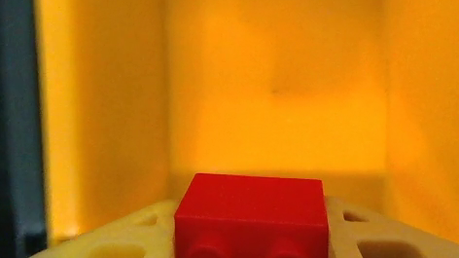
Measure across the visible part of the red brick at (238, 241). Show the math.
Actual size ≈ 2.8 cm
Endpoints: (175, 241), (328, 241)
Apparent size = 328 - 175 = 153 px
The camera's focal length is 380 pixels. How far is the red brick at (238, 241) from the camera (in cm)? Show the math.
Depth = focal length · actual size / apparent size = 380 · 2.8 / 153 = 7.0 cm
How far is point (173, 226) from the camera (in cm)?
7.5
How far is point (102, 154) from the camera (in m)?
0.11
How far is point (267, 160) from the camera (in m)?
0.17
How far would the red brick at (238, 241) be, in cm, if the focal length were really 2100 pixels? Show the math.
Depth = focal length · actual size / apparent size = 2100 · 2.8 / 153 = 38.4 cm
